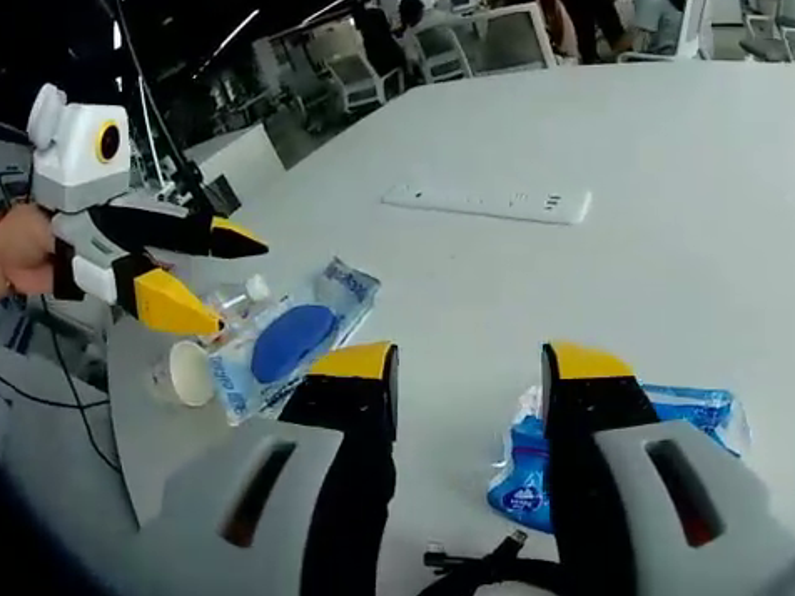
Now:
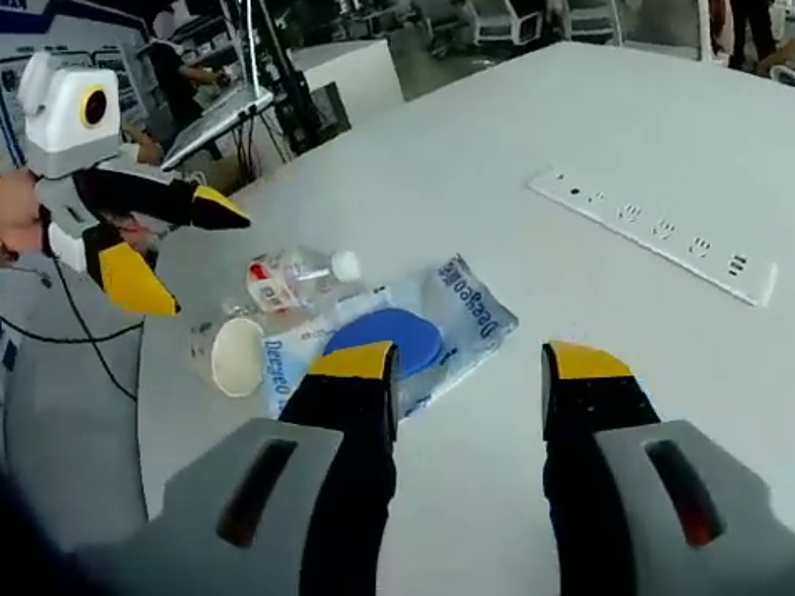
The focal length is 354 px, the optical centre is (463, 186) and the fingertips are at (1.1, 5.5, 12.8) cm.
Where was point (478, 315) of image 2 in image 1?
[354, 289]
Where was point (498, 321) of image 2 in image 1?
[366, 287]
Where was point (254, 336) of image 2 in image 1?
[200, 355]
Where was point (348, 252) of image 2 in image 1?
[257, 276]
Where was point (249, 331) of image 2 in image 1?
[195, 352]
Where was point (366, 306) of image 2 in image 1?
[276, 313]
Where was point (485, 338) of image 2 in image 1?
[361, 301]
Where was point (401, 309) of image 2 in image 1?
[302, 305]
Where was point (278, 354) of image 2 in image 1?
[220, 365]
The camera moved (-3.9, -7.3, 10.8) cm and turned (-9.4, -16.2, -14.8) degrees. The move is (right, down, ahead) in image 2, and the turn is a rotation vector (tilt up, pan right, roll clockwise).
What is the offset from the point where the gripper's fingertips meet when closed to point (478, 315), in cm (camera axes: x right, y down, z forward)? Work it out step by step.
Match in image 1: (354, 289)
Lens distortion: small
Without the rotation = (354, 289) rotated by (9.4, 16.2, 14.8) degrees = (445, 209)
Disparity in y = 209 - 315 = -106 px
Pixels from centre = 209 - 186 = 23 px
Depth = (focal length * move down - pixels from centre * move ahead) / disparity = (354 * (-7.3) - 23 * 10.8) / (-106) = (-2584.2 - 248.4) / (-106) = -2832.6 / (-106) = 26.7 cm
Right of the camera ~ 1.2 cm
Down from the camera ~ 10.2 cm
Offset = (right, down, depth) - fingertips = (1.2, 10.2, 26.7) - (1.1, 5.5, 12.8) = (0.1, 4.7, 13.9) cm
Is that point where the fingertips would close? no
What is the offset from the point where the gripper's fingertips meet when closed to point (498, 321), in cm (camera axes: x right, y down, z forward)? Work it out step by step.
Match in image 1: (366, 287)
Lens distortion: small
Without the rotation = (366, 287) rotated by (9.4, 16.2, 14.8) degrees = (455, 210)
Disparity in y = 210 - 321 = -111 px
Pixels from centre = 210 - 186 = 24 px
Depth = (focal length * move down - pixels from centre * move ahead) / disparity = (354 * (-7.3) - 24 * 10.8) / (-111) = (-2584.2 - 259.2) / (-111) = -2843.4 / (-111) = 25.6 cm
Right of the camera ~ 2.7 cm
Down from the camera ~ 10.4 cm
Offset = (right, down, depth) - fingertips = (2.7, 10.4, 25.6) - (1.1, 5.5, 12.8) = (1.6, 4.9, 12.8) cm
Is that point where the fingertips would close? no
